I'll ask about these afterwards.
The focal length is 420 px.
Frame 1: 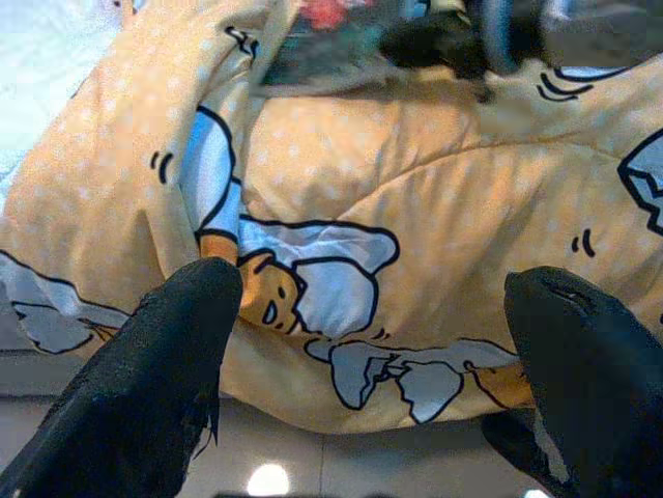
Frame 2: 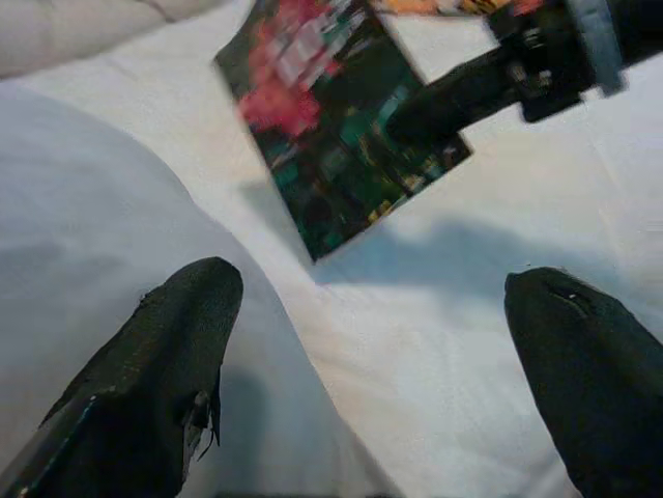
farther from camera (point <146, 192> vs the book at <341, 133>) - The book at <341, 133>.
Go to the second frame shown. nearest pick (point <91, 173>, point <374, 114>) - Point <91, 173>.
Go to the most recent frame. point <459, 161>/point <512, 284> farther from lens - Point <459, 161>.
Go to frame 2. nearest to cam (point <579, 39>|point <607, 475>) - Point <607, 475>.
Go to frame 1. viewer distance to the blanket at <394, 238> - 0.38 m.
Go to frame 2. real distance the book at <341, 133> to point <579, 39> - 0.16 m.
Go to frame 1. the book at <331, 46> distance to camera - 0.41 m.
